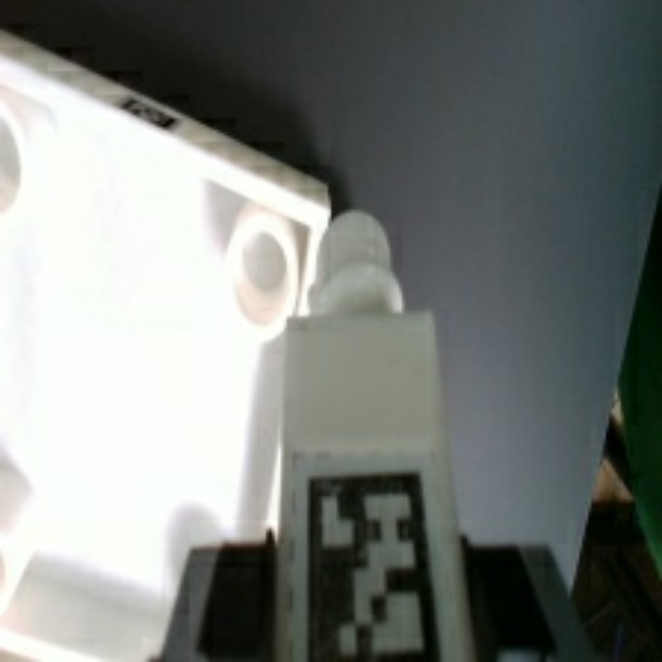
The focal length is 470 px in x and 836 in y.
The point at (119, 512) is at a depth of 10.0 in.
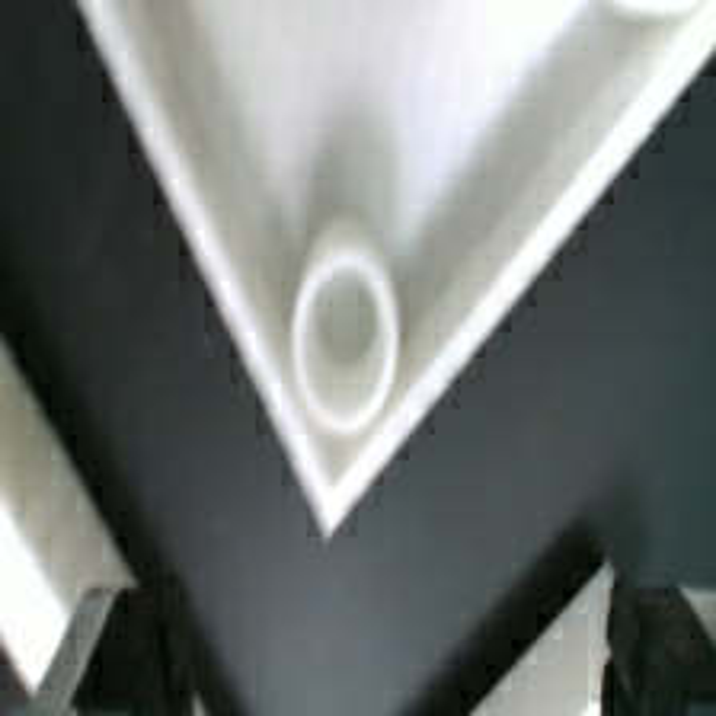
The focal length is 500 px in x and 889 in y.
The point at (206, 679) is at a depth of 8.0 in.
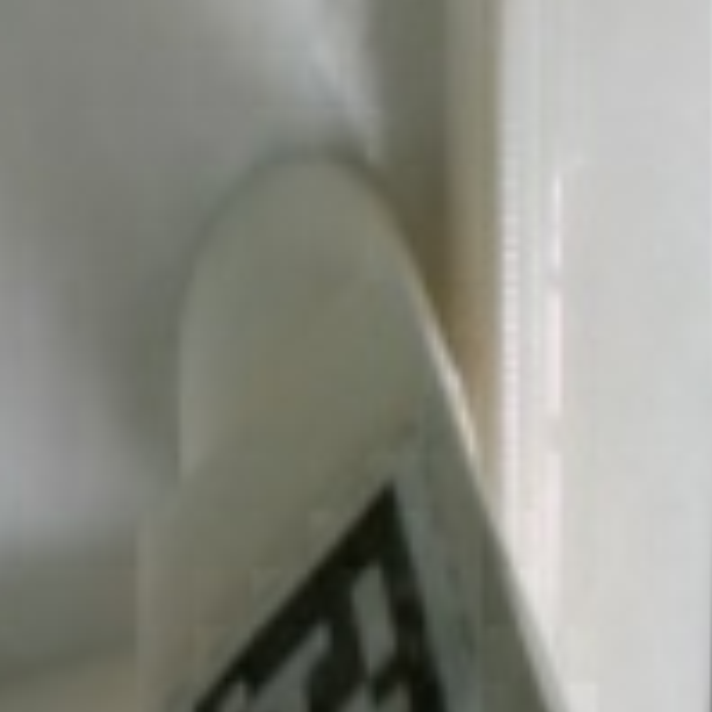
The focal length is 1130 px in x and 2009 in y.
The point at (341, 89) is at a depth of 5.5 in.
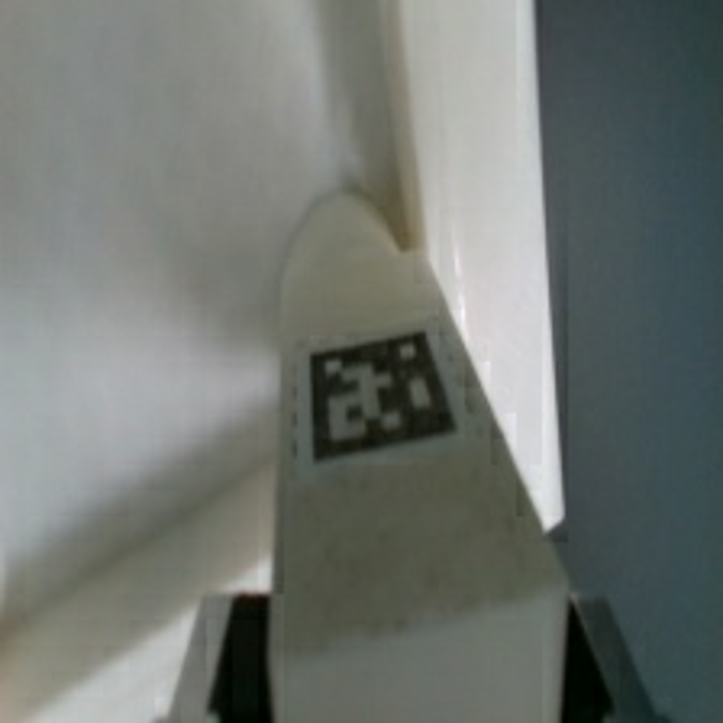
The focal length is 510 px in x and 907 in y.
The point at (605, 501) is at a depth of 7.0 in.
